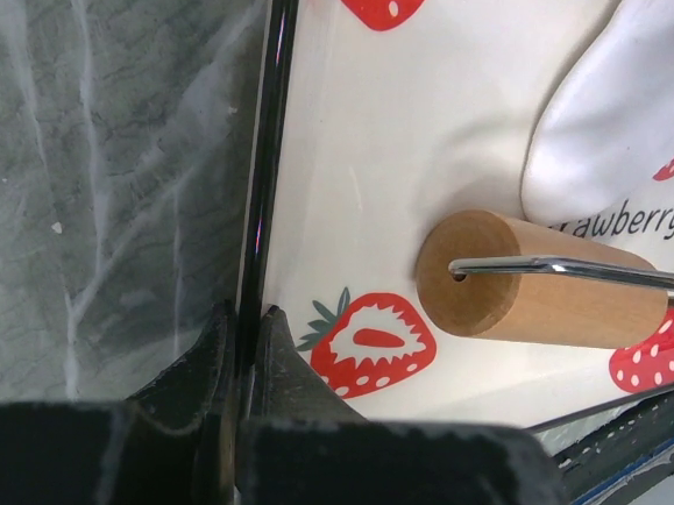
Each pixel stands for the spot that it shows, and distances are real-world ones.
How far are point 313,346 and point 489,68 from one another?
10.3 cm

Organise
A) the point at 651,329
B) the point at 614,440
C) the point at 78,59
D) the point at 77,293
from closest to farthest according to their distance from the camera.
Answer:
the point at 78,59, the point at 77,293, the point at 651,329, the point at 614,440

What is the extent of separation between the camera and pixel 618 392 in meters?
0.296

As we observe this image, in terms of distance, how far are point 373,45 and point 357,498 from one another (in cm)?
12.5

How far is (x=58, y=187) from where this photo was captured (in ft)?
0.367

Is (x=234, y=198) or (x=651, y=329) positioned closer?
(x=234, y=198)

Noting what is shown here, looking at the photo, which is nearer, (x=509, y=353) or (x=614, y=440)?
(x=509, y=353)

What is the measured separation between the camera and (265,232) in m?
0.136

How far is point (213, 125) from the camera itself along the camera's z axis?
0.411ft

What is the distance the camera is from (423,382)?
0.694ft

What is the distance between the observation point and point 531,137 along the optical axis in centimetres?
18.1

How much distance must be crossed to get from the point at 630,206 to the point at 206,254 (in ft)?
0.598

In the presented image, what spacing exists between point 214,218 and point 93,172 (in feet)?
0.112

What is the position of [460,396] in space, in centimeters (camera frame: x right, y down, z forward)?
(5.4, 6.4, 23.0)

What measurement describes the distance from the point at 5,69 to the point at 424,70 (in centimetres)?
10.6

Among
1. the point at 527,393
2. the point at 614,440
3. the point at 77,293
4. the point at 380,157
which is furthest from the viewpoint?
the point at 614,440

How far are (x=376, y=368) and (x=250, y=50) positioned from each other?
12.2 centimetres

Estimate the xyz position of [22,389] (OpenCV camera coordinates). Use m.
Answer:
(-0.087, 0.038, 0.128)

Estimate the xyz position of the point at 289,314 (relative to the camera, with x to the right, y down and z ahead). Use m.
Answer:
(-0.016, 0.020, 0.160)

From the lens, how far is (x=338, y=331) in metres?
0.174

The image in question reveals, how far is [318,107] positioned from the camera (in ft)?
0.441

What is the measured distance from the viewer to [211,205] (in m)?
0.134

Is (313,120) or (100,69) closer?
(100,69)
